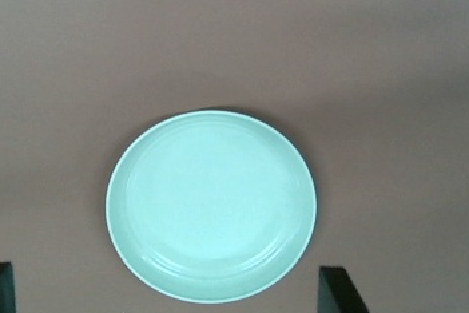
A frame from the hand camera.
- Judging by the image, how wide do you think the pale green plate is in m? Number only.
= 0.199
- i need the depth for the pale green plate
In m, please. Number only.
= 0.511
